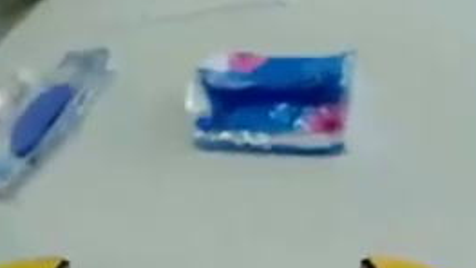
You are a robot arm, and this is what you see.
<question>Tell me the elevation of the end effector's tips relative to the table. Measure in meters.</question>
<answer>~0.100 m</answer>
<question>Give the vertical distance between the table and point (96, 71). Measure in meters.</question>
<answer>~0.021 m</answer>
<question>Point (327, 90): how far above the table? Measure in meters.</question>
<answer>~0.021 m</answer>
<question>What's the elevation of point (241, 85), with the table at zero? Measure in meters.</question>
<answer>~0.027 m</answer>
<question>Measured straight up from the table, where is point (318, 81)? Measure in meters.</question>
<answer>~0.028 m</answer>
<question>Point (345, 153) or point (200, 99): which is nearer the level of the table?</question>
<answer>point (345, 153)</answer>
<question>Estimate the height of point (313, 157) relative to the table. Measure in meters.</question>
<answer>~0.000 m</answer>
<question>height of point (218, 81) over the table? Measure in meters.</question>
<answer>~0.031 m</answer>
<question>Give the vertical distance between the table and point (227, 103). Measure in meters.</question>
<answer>~0.016 m</answer>
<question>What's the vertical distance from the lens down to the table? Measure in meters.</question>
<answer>~0.218 m</answer>
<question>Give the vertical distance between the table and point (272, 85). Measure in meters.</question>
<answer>~0.026 m</answer>
